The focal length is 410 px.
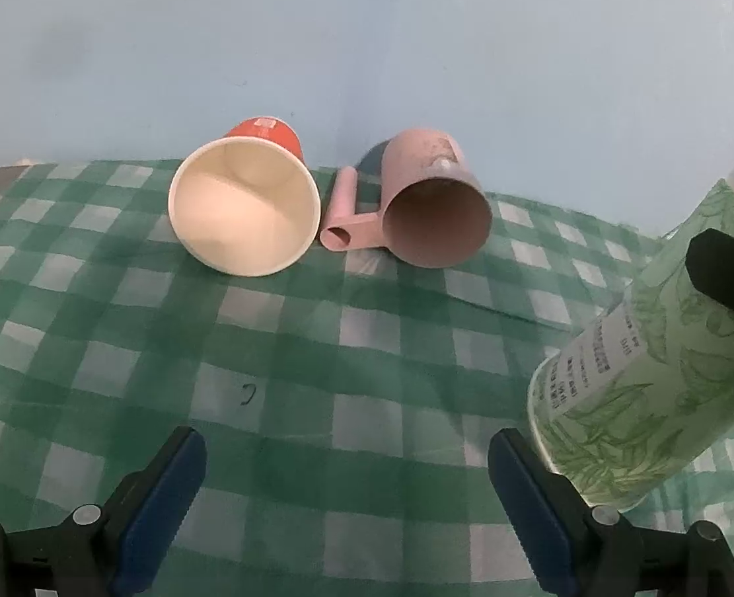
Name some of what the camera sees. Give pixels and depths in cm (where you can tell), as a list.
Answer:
- pink handled mug (434, 218): 30.0 cm
- green cup (659, 377)
- red paper cup (242, 218): 24.8 cm

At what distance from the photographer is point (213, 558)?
13.5cm

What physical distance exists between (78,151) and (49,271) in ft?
0.543

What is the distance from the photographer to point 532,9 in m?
0.248

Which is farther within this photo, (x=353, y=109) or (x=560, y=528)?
(x=353, y=109)

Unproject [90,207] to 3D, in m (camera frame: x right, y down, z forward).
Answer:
(-0.213, -0.074, 0.258)

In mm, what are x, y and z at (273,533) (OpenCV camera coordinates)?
(-39, 100, 149)

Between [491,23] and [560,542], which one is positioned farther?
[491,23]

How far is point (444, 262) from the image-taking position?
0.938 ft

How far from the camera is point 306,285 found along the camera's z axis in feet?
0.822

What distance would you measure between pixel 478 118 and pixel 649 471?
30.4 cm

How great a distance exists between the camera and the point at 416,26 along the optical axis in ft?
0.865

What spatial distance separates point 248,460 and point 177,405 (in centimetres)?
4.5

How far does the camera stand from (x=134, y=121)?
29.2cm

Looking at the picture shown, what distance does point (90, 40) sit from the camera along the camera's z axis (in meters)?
0.226

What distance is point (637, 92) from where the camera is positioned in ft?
0.968

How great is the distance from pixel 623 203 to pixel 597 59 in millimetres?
185

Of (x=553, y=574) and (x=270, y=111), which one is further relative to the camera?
(x=270, y=111)
